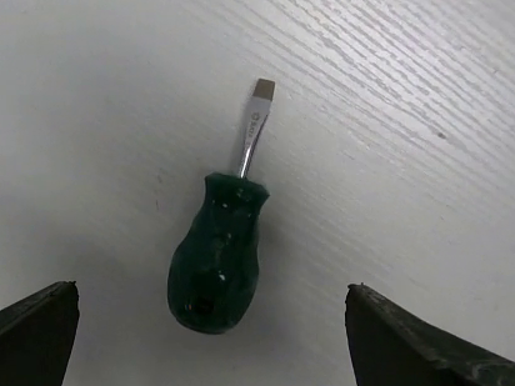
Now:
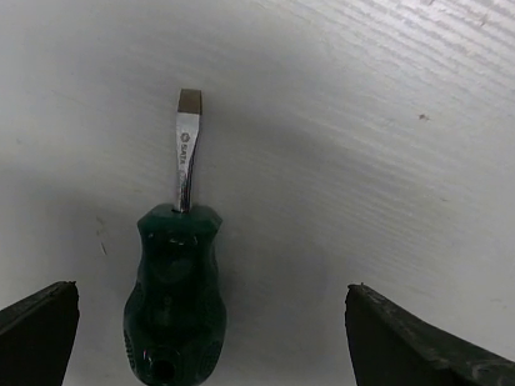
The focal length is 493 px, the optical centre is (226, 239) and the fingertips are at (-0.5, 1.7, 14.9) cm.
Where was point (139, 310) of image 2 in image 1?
[191, 252]
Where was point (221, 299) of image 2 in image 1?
[258, 261]
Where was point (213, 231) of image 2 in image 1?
[264, 196]
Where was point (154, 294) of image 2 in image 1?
[208, 239]
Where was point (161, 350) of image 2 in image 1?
[204, 288]
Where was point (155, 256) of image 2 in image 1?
[215, 206]
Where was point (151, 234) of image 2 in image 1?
[216, 186]
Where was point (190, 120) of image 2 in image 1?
[262, 104]
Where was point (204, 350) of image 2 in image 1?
[239, 296]
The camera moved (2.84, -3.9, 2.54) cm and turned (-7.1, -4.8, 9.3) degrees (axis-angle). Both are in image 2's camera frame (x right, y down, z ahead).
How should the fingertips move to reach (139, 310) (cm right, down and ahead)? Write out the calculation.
Same point in image 1: (191, 252)
Lens distortion: small
With the camera's turn undone = (191, 252) rotated by (7.1, 4.8, -9.3) degrees = (230, 193)
Disparity in y = 193 - 310 = -117 px
Pixels from centre = 193 - 239 = -46 px
Depth = (focal length × move down - pixels from centre × move ahead) / disparity = (493 × (-3.9) - (-46) × 2.54) / (-117) = (-1922.7 - (-116.84)) / (-117) = -1805.86 / (-117) = 15.4 cm
Right of the camera = (x - centre x) × depth / focal length = (139 - 226) × 15.4 / 493 = -2.7 cm
Down from the camera = (y - centre y) × depth / focal length = (310 - 239) × 15.4 / 493 = 2.2 cm
From the fingertips = (right, down, depth) - fingertips = (-2.7, 2.2, 15.4) - (-0.5, 1.7, 14.9) = (-2.2, 0.5, 0.5) cm
Between the fingers? maybe
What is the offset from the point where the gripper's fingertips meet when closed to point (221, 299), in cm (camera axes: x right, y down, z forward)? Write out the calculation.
Same point in image 1: (258, 261)
Lens distortion: small
With the camera's turn undone = (258, 261) rotated by (7.1, 4.8, -9.3) degrees = (298, 191)
Disparity in y = 191 - 299 = -108 px
Pixels from centre = 191 - 239 = -48 px
Depth = (focal length × move down - pixels from centre × move ahead) / disparity = (493 × (-3.9) - (-48) × 2.54) / (-108) = (-1922.7 - (-121.92)) / (-108) = -1800.78 / (-108) = 16.7 cm
Right of the camera = (x - centre x) × depth / focal length = (221 - 226) × 16.7 / 493 = -0.2 cm
Down from the camera = (y - centre y) × depth / focal length = (299 - 239) × 16.7 / 493 = 2.0 cm
From the fingertips = (right, down, depth) - fingertips = (-0.2, 2.0, 16.7) - (-0.5, 1.7, 14.9) = (0.3, 0.3, 1.8) cm
Between the fingers? maybe
